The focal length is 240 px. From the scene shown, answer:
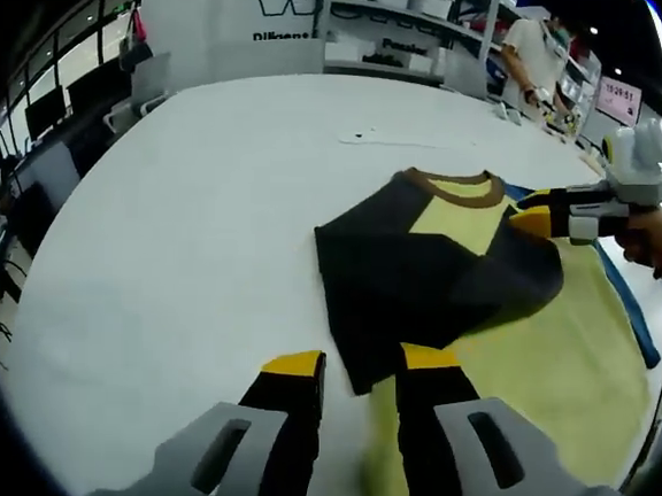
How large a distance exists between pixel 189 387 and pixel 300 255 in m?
0.116

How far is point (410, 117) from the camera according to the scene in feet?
1.326

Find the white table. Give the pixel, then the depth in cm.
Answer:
[183, 194], 21.0 cm

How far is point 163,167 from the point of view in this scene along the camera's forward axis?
0.247m

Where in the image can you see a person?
(539,62)

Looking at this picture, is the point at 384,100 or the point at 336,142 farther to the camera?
the point at 384,100

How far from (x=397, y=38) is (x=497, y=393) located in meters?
2.889

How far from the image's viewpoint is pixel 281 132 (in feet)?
1.012

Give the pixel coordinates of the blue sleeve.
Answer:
(631, 309)

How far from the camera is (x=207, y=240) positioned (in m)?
0.173

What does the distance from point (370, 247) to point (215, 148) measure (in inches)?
9.73

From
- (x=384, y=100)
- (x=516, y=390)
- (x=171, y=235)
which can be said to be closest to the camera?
(x=516, y=390)

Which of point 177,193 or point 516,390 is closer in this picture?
point 516,390

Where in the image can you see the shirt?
(482, 309)

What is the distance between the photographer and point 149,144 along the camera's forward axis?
0.986ft

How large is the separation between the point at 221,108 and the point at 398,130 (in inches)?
13.85

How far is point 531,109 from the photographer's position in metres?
0.825

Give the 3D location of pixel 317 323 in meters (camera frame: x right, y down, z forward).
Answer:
(-0.008, 0.044, 0.138)

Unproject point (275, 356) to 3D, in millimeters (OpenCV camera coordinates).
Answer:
(-31, 59, 122)

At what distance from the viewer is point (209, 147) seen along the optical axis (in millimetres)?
278

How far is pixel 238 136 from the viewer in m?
0.301
